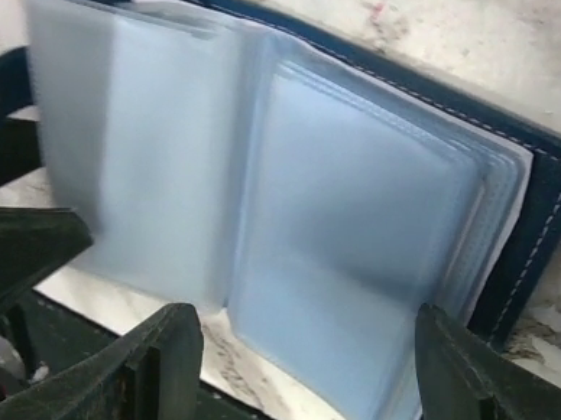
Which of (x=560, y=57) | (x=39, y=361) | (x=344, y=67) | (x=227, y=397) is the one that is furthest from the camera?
(x=39, y=361)

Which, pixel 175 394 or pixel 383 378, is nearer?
pixel 175 394

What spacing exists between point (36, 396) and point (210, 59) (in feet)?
0.313

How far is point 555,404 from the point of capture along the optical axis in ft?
0.267

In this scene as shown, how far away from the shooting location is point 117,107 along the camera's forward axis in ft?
0.584

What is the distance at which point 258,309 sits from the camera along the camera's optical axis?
0.626ft

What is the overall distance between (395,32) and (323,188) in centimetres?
4.1

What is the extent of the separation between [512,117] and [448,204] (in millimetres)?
22

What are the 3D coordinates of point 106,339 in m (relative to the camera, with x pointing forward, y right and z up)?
(0.295, -0.080, -0.061)

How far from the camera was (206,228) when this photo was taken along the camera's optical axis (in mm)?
186

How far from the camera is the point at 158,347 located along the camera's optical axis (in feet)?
0.372

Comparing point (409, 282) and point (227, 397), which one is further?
point (227, 397)

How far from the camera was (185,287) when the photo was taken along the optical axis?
0.659 feet

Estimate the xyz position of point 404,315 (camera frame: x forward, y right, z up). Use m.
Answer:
(0.155, 0.031, -0.026)

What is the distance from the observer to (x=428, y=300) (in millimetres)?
148

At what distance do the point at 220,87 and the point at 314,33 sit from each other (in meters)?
0.028

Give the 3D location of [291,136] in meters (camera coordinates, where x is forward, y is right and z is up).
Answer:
(0.158, 0.003, 0.018)

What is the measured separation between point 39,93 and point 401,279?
115 mm

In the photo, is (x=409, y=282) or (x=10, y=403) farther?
(x=409, y=282)

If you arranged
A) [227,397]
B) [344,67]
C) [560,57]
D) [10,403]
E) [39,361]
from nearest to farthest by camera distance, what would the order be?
[10,403] < [560,57] < [344,67] < [227,397] < [39,361]

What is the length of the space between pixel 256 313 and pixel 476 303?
0.235 feet

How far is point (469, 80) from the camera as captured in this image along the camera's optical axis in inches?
5.16

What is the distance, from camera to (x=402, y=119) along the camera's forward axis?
0.135 m
